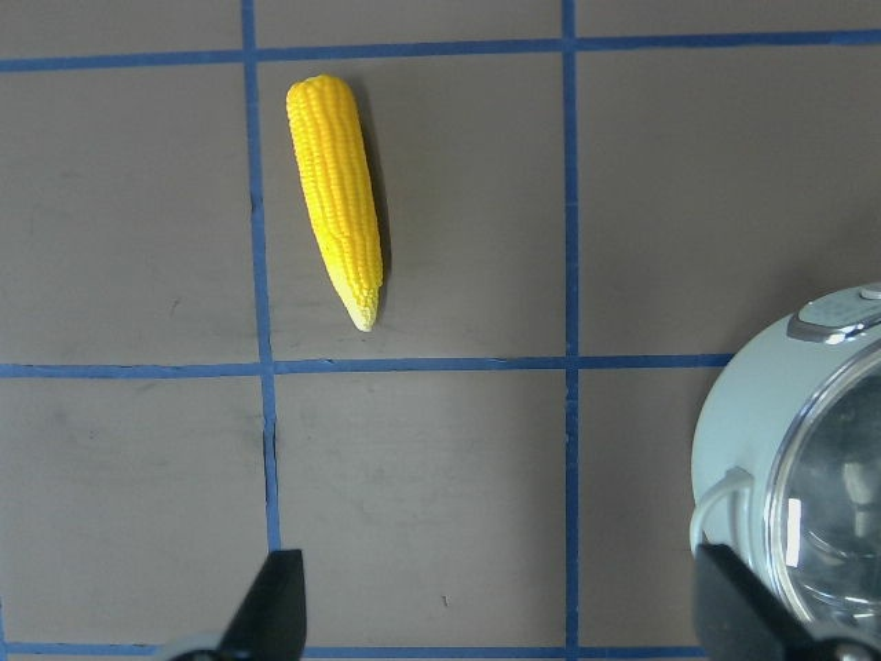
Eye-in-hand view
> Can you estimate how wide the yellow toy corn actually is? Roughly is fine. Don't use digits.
Forty-seven millimetres
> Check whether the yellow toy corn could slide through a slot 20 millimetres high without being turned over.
No
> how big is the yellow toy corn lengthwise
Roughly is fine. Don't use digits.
One hundred eighty-one millimetres
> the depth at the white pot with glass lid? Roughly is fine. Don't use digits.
Three hundred sixty-five millimetres
